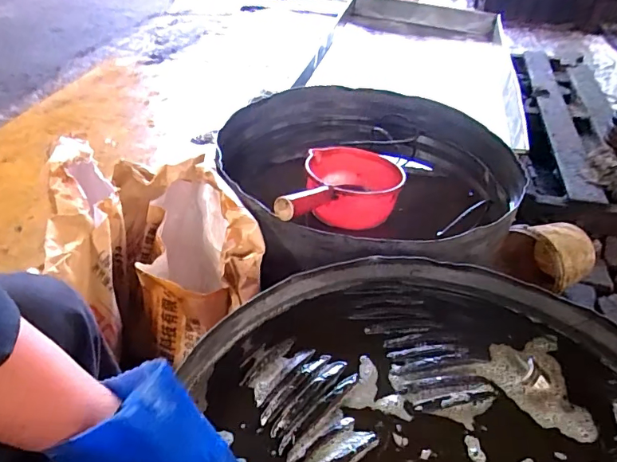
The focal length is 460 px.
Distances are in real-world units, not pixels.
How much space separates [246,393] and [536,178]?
1.032 m

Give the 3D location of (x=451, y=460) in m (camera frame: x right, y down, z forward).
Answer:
(0.136, 0.218, 0.438)

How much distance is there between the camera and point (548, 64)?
4.763ft

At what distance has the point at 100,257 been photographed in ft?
2.262

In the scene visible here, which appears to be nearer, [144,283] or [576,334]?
[576,334]

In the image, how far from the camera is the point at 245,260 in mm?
606

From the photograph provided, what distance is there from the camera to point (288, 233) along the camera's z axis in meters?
0.637

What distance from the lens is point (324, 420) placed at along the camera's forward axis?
1.510 feet

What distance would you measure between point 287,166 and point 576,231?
593 millimetres

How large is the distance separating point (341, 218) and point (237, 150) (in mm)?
316

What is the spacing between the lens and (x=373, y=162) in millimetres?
791

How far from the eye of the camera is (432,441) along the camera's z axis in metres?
0.450

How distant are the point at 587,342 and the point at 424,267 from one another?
0.196 m

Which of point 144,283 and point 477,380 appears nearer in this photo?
point 477,380

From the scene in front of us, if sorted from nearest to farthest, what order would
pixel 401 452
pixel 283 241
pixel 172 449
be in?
1. pixel 172 449
2. pixel 401 452
3. pixel 283 241

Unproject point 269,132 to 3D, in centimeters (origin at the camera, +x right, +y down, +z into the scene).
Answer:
(-8.2, -20.4, 95.8)

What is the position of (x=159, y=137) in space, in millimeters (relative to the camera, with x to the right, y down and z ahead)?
(-455, -287, 1412)

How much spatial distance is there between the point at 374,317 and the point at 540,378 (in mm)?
190

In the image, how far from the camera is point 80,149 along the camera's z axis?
0.805 m

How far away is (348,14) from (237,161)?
1.021m

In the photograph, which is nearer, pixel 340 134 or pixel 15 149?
pixel 340 134

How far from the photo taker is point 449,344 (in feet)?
1.729

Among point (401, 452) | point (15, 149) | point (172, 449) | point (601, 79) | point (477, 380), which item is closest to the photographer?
point (172, 449)
